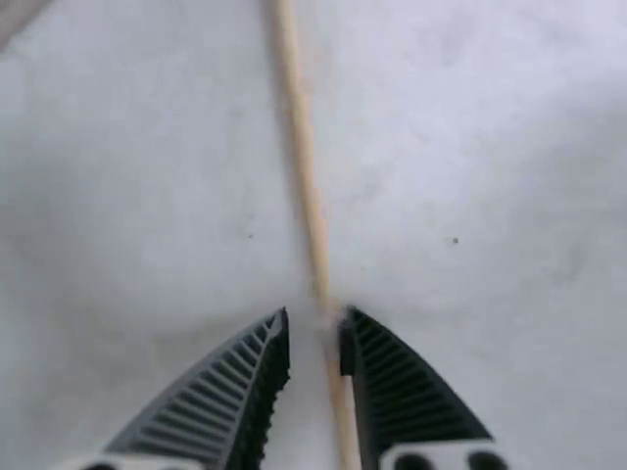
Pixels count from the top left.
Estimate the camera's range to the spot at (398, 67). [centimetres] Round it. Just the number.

12

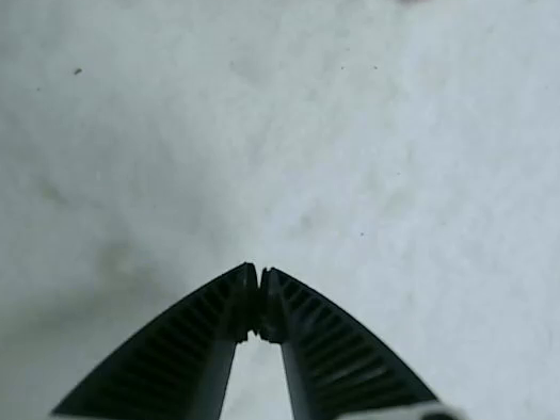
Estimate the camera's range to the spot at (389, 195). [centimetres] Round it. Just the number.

19

